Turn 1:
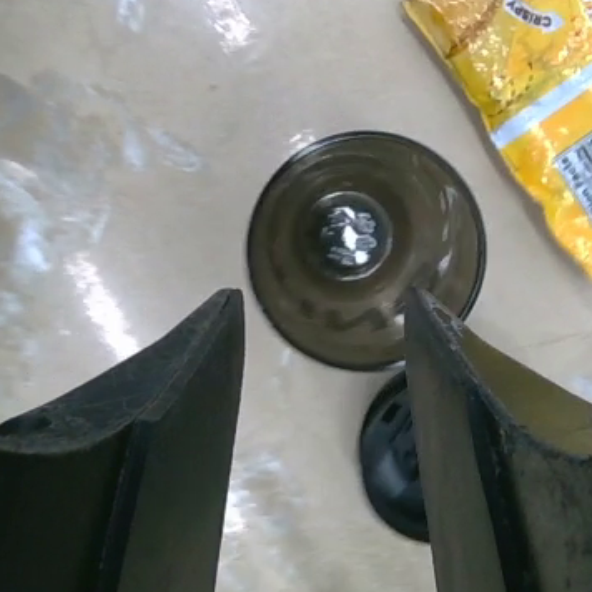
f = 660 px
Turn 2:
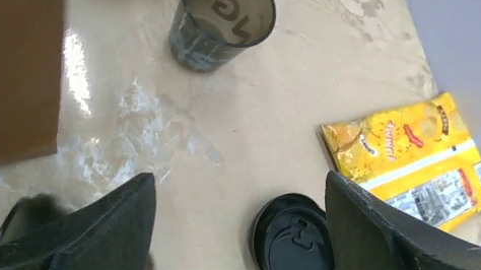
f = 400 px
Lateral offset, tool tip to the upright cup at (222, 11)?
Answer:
21 millimetres to the left
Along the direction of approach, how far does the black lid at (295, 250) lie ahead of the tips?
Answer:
77 millimetres
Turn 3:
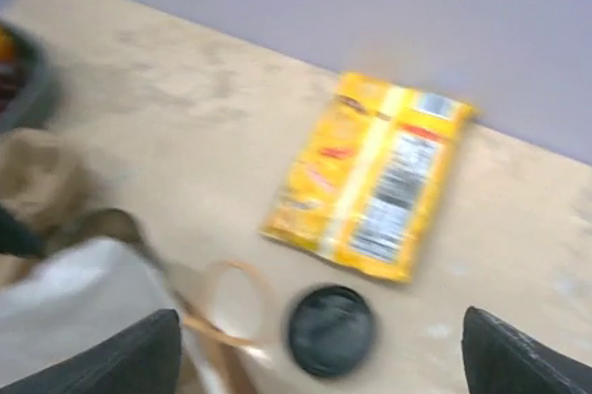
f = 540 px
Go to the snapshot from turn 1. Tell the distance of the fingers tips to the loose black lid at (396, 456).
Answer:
199 millimetres
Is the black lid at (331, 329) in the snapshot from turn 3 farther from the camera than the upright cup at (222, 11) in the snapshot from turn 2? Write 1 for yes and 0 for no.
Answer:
1
